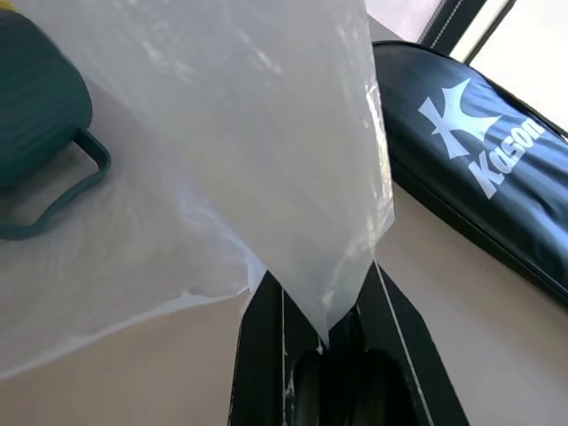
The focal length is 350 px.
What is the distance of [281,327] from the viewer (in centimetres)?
6.3

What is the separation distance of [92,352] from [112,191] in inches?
3.96

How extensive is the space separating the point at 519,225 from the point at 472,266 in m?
0.049

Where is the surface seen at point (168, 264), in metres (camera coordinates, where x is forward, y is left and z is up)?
(0.206, 0.065, -0.031)

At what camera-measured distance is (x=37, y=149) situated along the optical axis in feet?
0.619

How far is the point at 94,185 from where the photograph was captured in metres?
0.221

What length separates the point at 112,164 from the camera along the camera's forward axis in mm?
233

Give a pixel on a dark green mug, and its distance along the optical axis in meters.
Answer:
[36,133], 0.183 meters

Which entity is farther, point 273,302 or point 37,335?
point 37,335

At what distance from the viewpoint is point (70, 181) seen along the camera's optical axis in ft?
0.711

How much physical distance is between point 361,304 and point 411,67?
0.360 m

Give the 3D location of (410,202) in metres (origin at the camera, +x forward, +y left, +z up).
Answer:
(0.296, -0.110, 0.008)

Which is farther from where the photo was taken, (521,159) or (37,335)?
(521,159)

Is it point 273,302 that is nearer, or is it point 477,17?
point 273,302

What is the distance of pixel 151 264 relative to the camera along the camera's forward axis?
20.4 cm

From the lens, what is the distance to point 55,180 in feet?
0.701

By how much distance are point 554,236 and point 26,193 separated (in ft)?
1.213

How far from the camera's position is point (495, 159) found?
30.6cm
